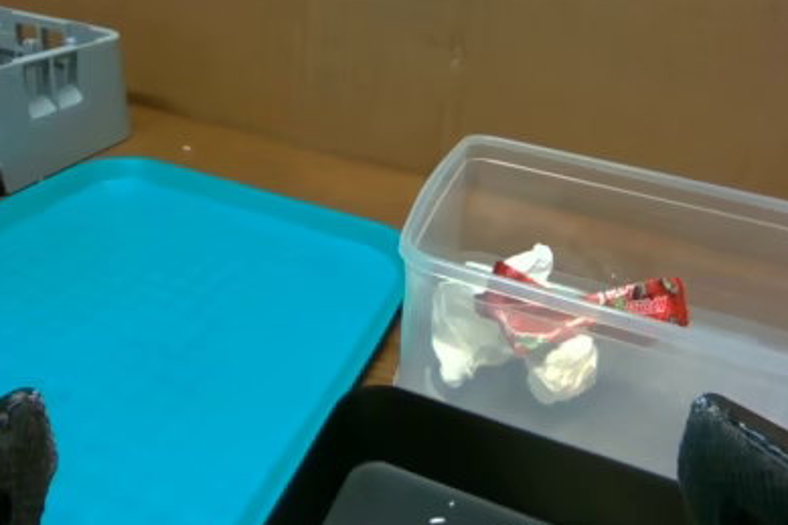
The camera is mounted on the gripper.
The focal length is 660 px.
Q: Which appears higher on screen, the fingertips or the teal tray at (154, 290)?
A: The teal tray at (154, 290).
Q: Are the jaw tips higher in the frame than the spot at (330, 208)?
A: No.
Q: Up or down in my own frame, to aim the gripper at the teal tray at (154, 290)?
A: Down.
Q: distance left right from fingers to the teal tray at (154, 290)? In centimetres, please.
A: Left 13.9 cm.
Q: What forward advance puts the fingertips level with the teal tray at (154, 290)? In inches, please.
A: Approx. 11.5 in.
